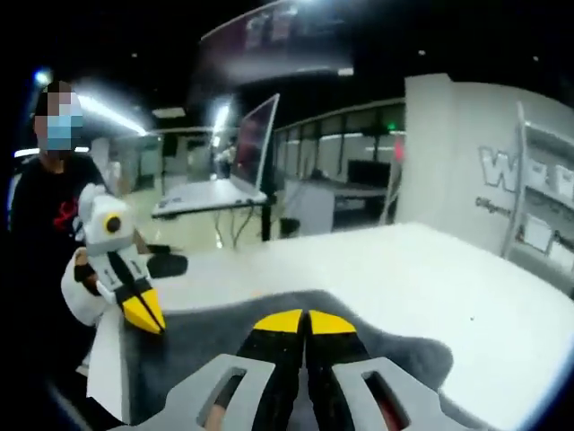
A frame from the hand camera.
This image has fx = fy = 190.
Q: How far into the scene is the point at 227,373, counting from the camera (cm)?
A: about 4.6 centimetres
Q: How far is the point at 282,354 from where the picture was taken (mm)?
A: about 61 millimetres
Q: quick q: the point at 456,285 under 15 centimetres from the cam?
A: no
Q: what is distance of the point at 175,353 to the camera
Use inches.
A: about 6.0 inches
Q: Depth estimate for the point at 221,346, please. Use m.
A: about 0.183 metres
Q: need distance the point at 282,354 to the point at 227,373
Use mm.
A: about 23 millimetres
